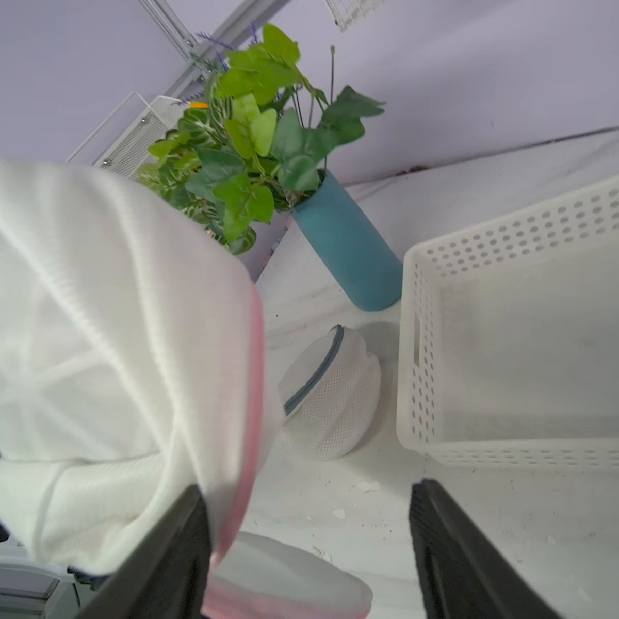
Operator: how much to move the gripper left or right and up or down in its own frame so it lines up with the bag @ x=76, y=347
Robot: left: 6.8cm, up: 3.2cm
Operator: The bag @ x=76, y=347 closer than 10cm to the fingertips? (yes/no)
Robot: yes
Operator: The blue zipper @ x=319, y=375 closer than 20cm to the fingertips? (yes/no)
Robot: no
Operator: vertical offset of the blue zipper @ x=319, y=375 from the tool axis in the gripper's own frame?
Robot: down: 17.5cm
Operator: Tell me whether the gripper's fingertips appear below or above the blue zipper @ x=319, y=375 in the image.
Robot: below
